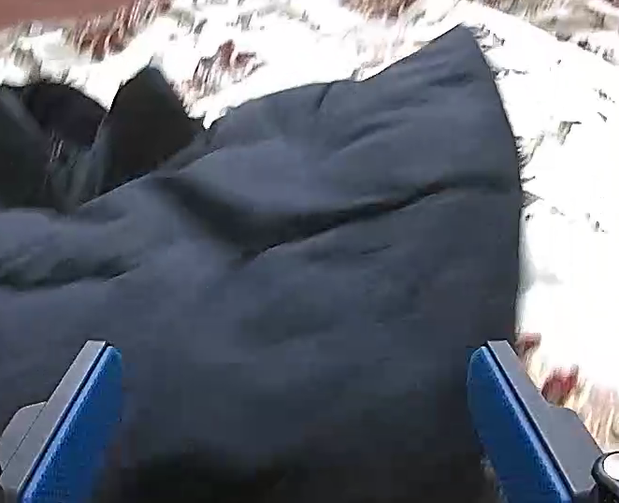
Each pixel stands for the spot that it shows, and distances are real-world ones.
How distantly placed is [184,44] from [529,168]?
1.960ft

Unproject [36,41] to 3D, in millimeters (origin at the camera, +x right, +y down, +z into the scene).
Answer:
(-462, -349, 851)

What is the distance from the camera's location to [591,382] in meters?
0.207

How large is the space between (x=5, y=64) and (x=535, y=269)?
35.87 inches

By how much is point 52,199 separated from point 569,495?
43.4cm

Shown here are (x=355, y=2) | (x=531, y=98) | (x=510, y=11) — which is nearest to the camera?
(x=531, y=98)

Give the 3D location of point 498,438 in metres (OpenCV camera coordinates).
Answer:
(0.034, 0.035, 0.098)

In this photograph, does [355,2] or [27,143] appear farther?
[355,2]

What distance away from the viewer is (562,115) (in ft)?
1.294

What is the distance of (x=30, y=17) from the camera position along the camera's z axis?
44.38 inches

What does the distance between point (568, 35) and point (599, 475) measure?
74.5cm

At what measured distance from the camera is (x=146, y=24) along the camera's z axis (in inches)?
32.28

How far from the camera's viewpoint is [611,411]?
196mm

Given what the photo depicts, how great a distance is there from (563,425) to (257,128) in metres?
0.283

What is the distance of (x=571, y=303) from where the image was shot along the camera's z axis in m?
0.241

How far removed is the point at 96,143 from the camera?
0.436 metres

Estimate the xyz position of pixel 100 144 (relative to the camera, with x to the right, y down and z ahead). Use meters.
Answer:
(-0.167, -0.084, 0.434)

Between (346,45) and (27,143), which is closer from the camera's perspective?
(27,143)

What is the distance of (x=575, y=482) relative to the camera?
7.2cm

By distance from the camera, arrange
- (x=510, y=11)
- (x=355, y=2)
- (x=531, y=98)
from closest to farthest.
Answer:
(x=531, y=98) < (x=510, y=11) < (x=355, y=2)

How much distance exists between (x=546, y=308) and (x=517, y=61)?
37.8 cm

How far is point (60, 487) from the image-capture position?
3.13 inches

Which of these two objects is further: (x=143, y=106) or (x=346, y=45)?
(x=346, y=45)
